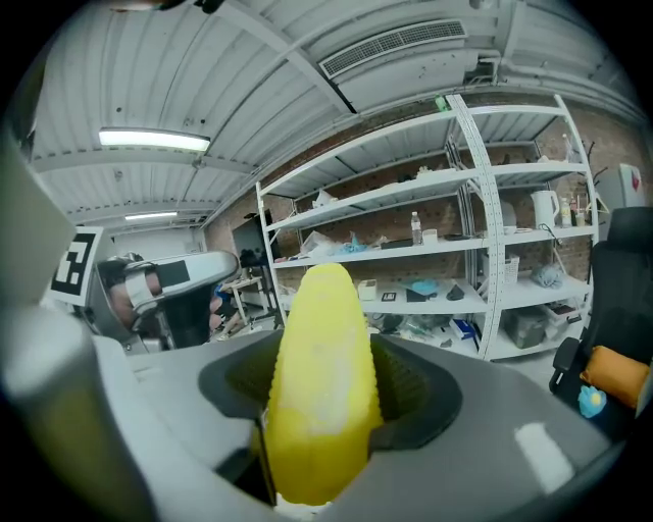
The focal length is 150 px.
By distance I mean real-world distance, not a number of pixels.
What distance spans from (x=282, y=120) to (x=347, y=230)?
168.5cm

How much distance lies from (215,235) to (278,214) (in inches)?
120.36

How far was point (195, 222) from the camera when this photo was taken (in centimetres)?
425.6

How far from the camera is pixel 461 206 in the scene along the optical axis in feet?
3.462

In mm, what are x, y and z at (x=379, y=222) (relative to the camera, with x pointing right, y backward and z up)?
(538, -1555, 376)

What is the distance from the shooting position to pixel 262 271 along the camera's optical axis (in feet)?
7.905

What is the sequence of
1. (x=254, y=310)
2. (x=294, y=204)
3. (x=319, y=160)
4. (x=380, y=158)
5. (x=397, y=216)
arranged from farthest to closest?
(x=254, y=310) → (x=294, y=204) → (x=397, y=216) → (x=380, y=158) → (x=319, y=160)

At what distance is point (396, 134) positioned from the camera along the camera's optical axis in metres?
0.850

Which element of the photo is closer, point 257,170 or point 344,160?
point 344,160

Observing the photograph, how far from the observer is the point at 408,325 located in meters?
1.213

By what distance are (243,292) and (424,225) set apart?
3.823 metres

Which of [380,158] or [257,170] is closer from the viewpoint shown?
[380,158]

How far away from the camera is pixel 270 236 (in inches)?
70.37

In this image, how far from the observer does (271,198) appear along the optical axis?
235.7cm

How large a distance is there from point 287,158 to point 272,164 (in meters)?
0.260

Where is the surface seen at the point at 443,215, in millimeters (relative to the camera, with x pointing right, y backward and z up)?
(1065, -1201, 395)

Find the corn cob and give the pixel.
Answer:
(318,387)

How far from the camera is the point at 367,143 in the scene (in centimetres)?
96.6
